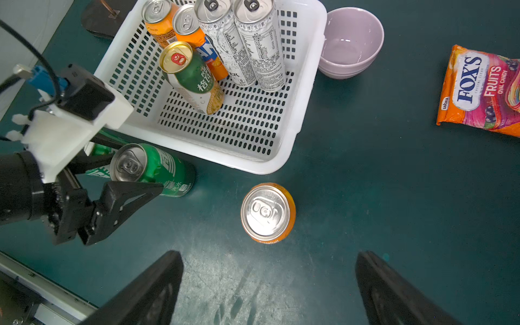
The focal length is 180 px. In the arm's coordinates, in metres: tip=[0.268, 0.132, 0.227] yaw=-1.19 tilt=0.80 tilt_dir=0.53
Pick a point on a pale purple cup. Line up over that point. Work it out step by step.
Pale purple cup: pixel (354, 32)
Spot straight below the gripper: (280, 242)
Offset right in the image ≈ 0.140 m
Offset up in the image ≈ 0.336 m
Image right, in the arm's axes = (cos(yaw), sin(yaw)) = (cos(-1.19), sin(-1.19)) = (0.372, -0.928)
Image up, in the arm's axes = (-sin(yaw), cos(yaw)) = (0.928, 0.372)
Move = offset right × image right + offset up × image up = 0.140 × (0.372, -0.928) + 0.336 × (0.928, 0.372) = (0.364, -0.005) m
New position = tip + move = (0.268, 0.132) + (0.364, -0.005) = (0.632, 0.127) m
Distance to move = √(0.364² + (-0.005)²) = 0.364 m
Lined up to begin with (within 0.02 m)? 0.364 ≥ 0.02, so no
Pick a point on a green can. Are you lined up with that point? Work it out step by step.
Green can: pixel (141, 163)
Spot straight below the gripper: (280, 242)
Offset right in the image ≈ -0.183 m
Offset up in the image ≈ 0.088 m
Image right, in the arm's axes = (cos(yaw), sin(yaw)) = (cos(-1.19), sin(-1.19)) = (0.372, -0.928)
Image up, in the arm's axes = (-sin(yaw), cos(yaw)) = (0.928, 0.372)
Move = offset right × image right + offset up × image up = -0.183 × (0.372, -0.928) + 0.088 × (0.928, 0.372) = (0.014, 0.203) m
New position = tip + move = (0.268, 0.132) + (0.014, 0.203) = (0.282, 0.335) m
Distance to move = √(0.014² + 0.203²) = 0.203 m
Lined up (within 0.02 m)? 0.203 ≥ 0.02, so no
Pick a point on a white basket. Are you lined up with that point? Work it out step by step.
White basket: pixel (244, 138)
Spot straight below the gripper: (280, 242)
Offset right in the image ≈ -0.073 m
Offset up in the image ≈ 0.166 m
Image right, in the arm's axes = (cos(yaw), sin(yaw)) = (cos(-1.19), sin(-1.19)) = (0.372, -0.928)
Image up, in the arm's axes = (-sin(yaw), cos(yaw)) = (0.928, 0.372)
Move = offset right × image right + offset up × image up = -0.073 × (0.372, -0.928) + 0.166 × (0.928, 0.372) = (0.127, 0.129) m
New position = tip + move = (0.268, 0.132) + (0.127, 0.129) = (0.395, 0.261) m
Distance to move = √(0.127² + 0.129²) = 0.181 m
Lined up (within 0.02 m)? 0.181 ≥ 0.02, so no
